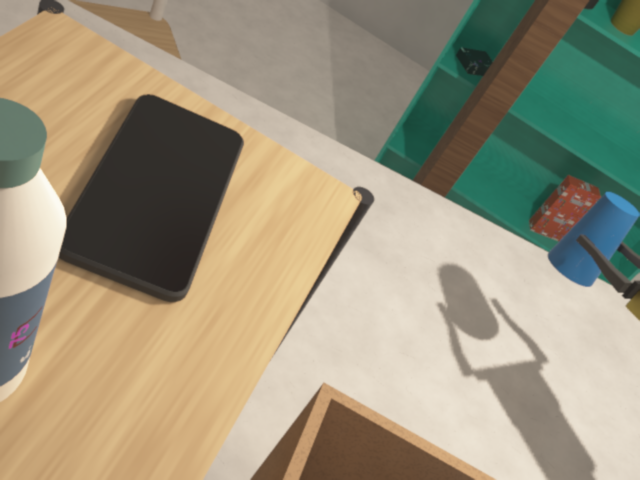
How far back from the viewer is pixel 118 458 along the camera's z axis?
0.346 meters

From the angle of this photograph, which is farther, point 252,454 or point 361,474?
point 252,454

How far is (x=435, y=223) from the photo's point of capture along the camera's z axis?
1.239m

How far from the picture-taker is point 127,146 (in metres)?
0.465

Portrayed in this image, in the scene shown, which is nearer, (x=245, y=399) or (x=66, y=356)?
(x=66, y=356)

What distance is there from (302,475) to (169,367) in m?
0.382

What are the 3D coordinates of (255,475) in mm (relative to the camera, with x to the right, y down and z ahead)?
(-62, 225, 758)

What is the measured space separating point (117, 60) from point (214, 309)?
20.4cm

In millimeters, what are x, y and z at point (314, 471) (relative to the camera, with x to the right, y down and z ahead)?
(-5, 211, 722)

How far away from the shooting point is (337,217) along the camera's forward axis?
0.512 metres

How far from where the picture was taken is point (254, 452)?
84.5 centimetres

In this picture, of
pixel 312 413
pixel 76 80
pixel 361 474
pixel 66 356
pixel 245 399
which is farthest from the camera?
pixel 361 474

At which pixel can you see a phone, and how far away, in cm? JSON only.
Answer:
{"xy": [153, 199], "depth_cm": 44.5}

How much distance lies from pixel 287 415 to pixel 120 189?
51.2 centimetres

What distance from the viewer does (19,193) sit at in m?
0.266

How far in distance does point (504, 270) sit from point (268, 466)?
64.2 centimetres

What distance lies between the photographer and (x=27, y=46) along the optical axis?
50.0 centimetres

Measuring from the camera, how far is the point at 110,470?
0.341 meters
